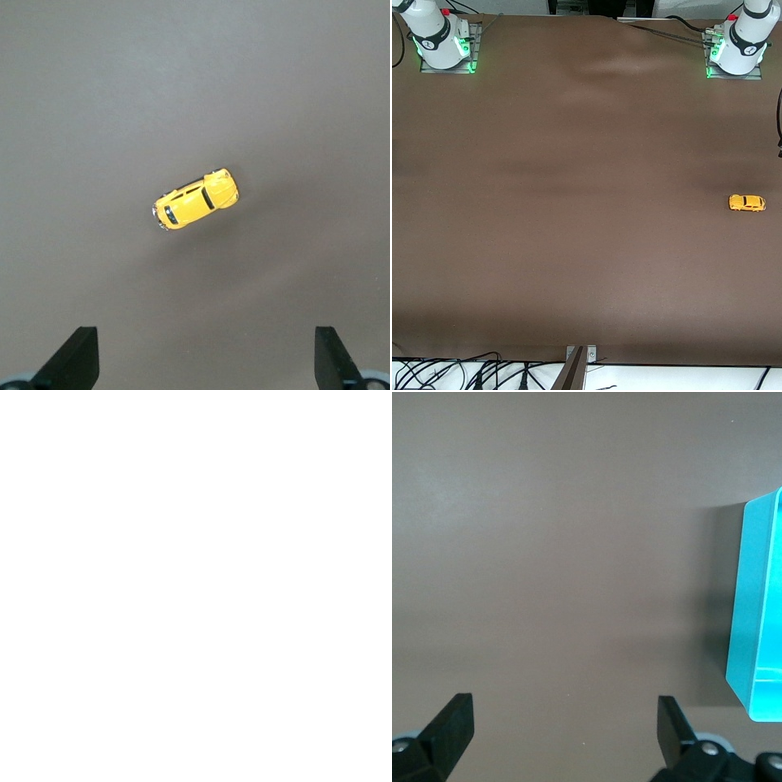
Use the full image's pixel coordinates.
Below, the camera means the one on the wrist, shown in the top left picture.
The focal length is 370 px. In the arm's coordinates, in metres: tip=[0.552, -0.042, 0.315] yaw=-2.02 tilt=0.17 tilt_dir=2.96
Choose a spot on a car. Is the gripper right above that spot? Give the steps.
Car: pixel (195, 199)
Spot straight below the gripper: (210, 184)
Offset right in the picture ≈ -0.018 m
Offset up in the picture ≈ -0.016 m
Picture right, in the arm's axes = (cos(yaw), sin(yaw)) = (cos(-2.02), sin(-2.02)) = (-0.434, -0.901)
Picture up, in the arm's axes = (-sin(yaw), cos(yaw)) = (0.901, -0.434)
Move = offset right × picture right + offset up × picture up = -0.018 × (-0.434, -0.901) + (-0.016) × (0.901, -0.434) = (-0.007, 0.023) m
Target = tip + move = (0.552, -0.042) + (-0.007, 0.023) = (0.545, -0.019) m
Distance to move = √((-0.007)² + 0.023²) = 0.024 m
Lined up (within 0.02 m)? 0.024 ≥ 0.02, so no
